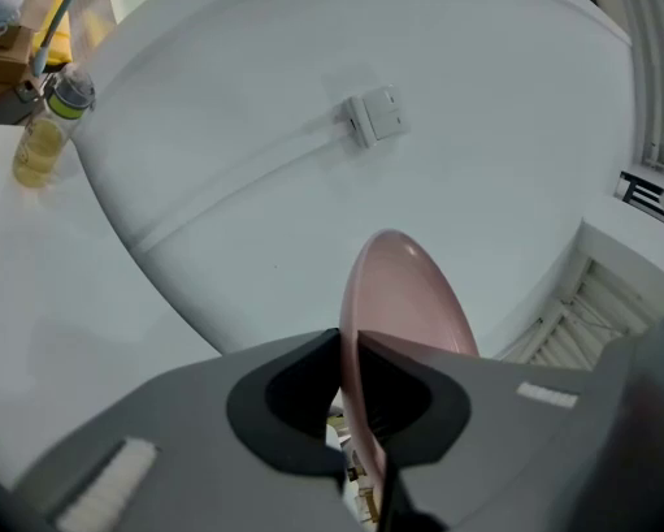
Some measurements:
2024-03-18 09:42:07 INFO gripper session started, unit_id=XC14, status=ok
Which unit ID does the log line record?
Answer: XC14
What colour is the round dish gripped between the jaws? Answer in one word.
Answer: Pink
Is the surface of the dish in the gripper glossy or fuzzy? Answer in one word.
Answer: Glossy
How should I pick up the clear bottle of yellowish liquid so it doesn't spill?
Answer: Keep it upright, grip its body
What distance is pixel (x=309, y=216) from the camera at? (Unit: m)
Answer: 0.354 m.
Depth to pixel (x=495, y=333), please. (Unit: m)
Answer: 0.956 m.
